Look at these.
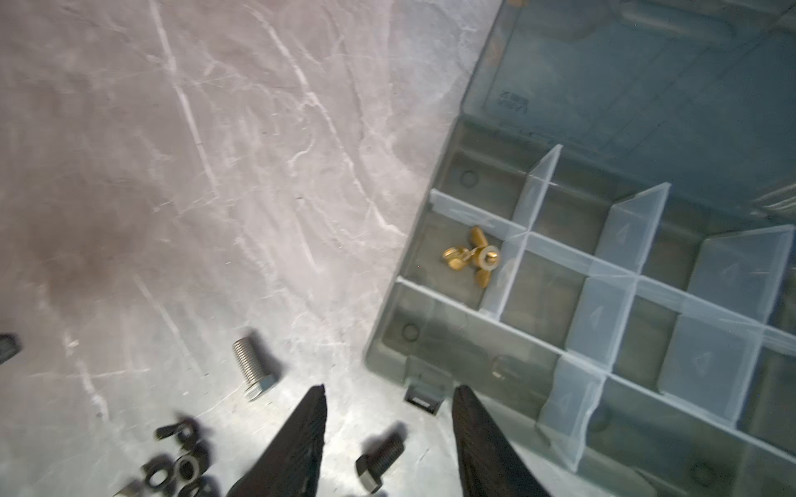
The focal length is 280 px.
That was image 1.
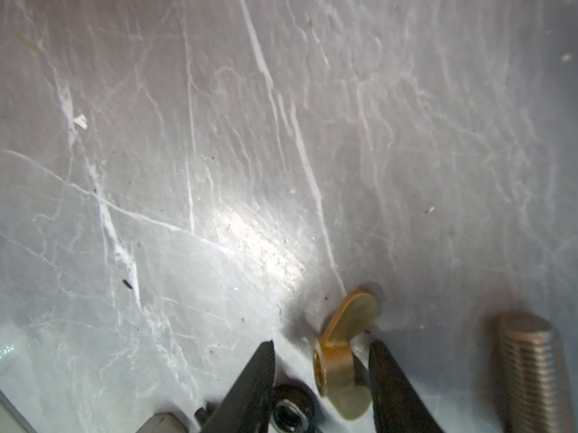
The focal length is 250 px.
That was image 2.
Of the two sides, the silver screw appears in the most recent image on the right.
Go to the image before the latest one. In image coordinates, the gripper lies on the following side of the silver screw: right.
